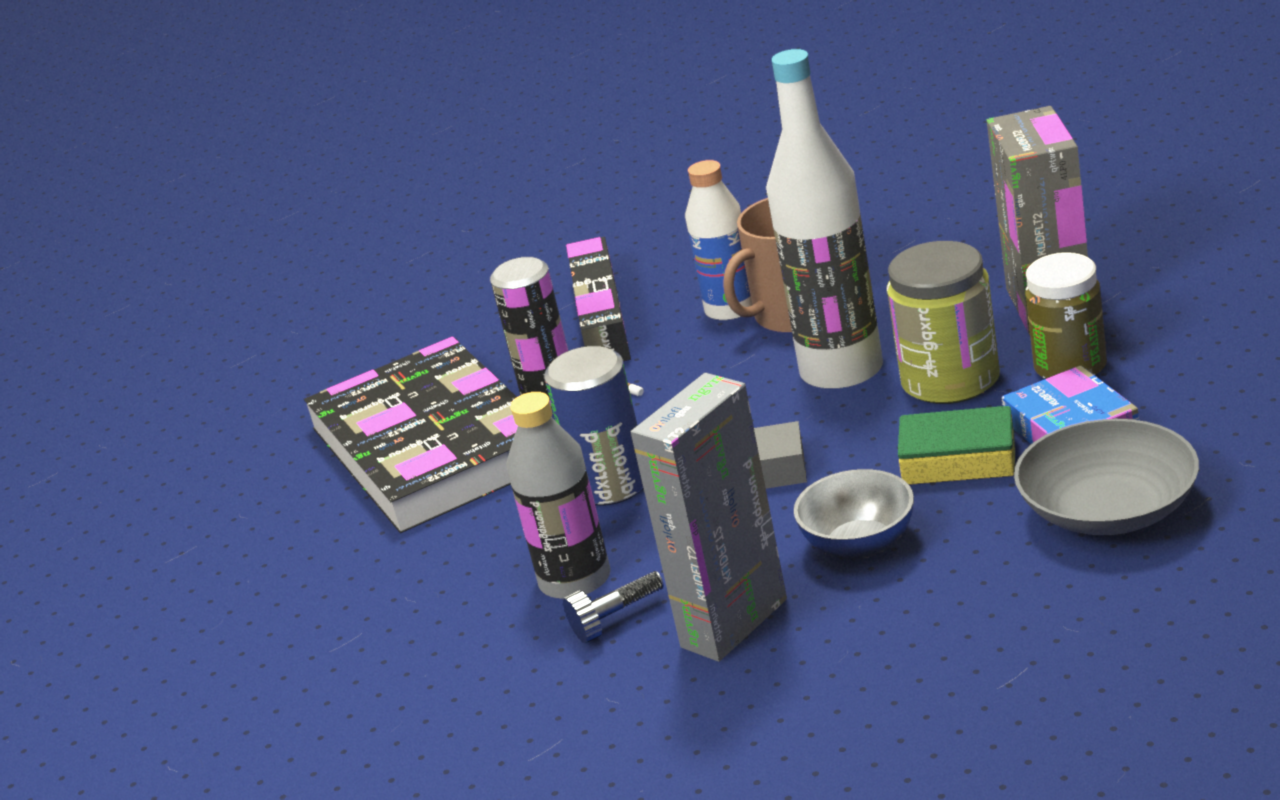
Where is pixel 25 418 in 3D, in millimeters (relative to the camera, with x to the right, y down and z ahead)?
(-618, 19, 2097)

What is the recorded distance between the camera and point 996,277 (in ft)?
6.434

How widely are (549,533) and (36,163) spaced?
4.435 ft

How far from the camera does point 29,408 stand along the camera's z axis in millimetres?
2114

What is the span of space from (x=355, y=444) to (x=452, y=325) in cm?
26.6

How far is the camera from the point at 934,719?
1.450 m

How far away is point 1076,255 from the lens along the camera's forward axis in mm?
1765

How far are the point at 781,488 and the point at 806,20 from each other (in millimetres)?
1037

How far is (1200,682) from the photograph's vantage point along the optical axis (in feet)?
4.690

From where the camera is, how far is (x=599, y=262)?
2.050 m

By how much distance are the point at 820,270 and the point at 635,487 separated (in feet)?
0.805

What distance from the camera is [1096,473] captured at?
1.652 metres

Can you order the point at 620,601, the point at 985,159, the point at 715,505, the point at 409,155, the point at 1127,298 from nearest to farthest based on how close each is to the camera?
1. the point at 715,505
2. the point at 620,601
3. the point at 1127,298
4. the point at 985,159
5. the point at 409,155

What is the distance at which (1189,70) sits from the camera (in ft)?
7.435

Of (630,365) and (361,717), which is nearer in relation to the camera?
(361,717)

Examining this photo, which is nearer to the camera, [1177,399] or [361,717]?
[361,717]

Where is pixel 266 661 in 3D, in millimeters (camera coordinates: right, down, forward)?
(-298, 208, 1662)

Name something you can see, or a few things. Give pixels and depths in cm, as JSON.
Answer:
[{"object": "bowl", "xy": [1107, 475], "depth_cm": 164.9}]
